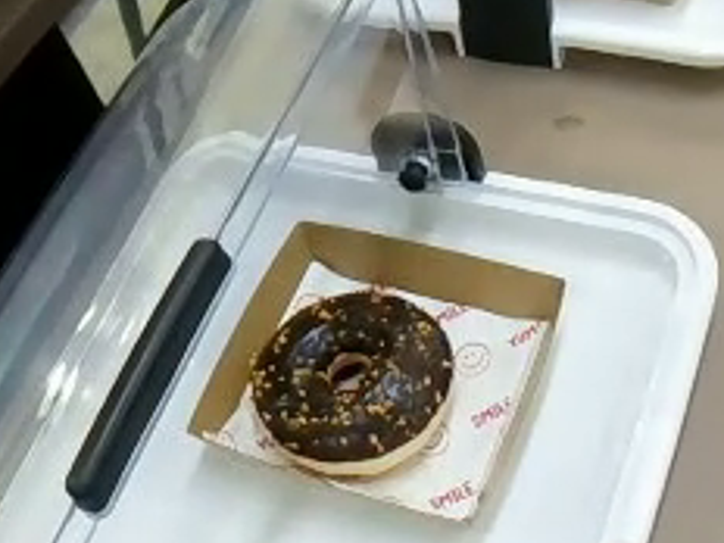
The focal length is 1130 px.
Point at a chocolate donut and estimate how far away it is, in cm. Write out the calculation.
Pixel: (347, 385)
Endpoints: (251, 383), (450, 383)
Apparent size = 450 - 251 = 199 px
Actual size ≈ 9.2 cm
Distance = focal length * actual size / apparent size = 1130 * 9.2 / 199 = 52.2 cm
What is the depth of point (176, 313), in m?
0.342
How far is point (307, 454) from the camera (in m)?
0.496
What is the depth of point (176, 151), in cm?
40.8
